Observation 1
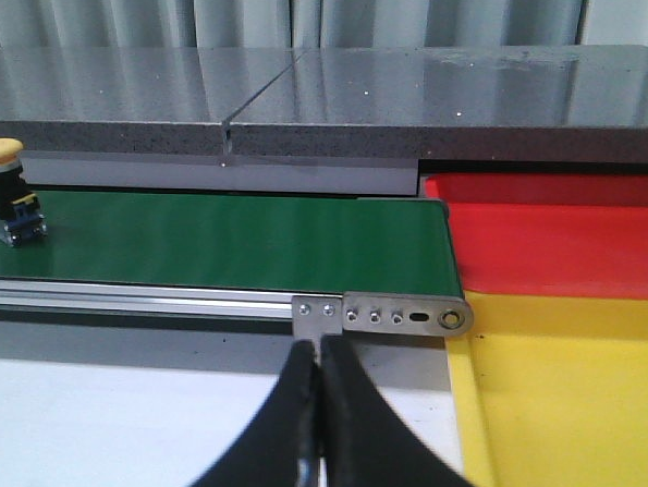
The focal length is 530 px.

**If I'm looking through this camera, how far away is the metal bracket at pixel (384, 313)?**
Approx. 0.342 m.

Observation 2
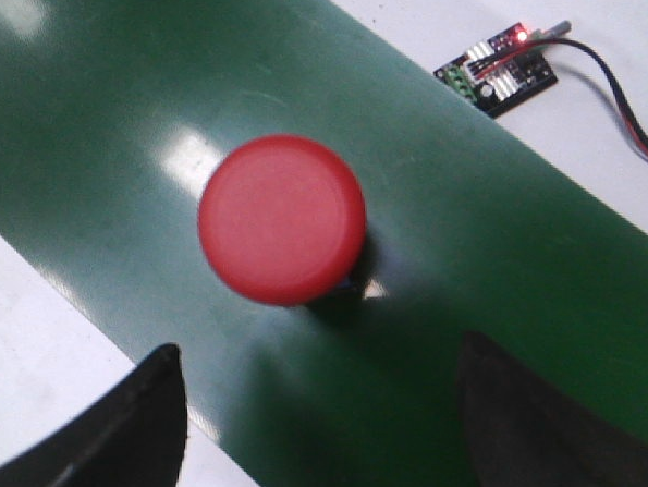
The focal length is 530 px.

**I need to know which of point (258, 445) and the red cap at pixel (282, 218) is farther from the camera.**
Point (258, 445).

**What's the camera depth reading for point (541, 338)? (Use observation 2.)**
Approx. 0.180 m.

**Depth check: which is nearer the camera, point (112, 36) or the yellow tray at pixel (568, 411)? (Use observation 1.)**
The yellow tray at pixel (568, 411).

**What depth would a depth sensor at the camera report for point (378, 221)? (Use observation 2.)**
Approx. 0.190 m.

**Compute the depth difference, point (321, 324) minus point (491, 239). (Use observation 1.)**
Approx. -0.198 m.

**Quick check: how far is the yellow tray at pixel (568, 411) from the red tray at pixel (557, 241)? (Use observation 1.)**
Approx. 0.240 m.

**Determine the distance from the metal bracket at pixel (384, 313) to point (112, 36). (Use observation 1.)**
Approx. 1.180 m.

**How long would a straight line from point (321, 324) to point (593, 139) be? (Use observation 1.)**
Approx. 0.388 m.

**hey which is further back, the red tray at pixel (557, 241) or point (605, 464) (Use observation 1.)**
The red tray at pixel (557, 241).

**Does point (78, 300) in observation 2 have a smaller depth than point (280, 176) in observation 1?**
Yes.

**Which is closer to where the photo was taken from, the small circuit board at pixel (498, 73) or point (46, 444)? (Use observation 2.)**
Point (46, 444).

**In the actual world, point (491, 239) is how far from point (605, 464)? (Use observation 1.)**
Approx. 0.274 m.

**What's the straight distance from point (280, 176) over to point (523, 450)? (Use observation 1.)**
Approx. 0.423 m.

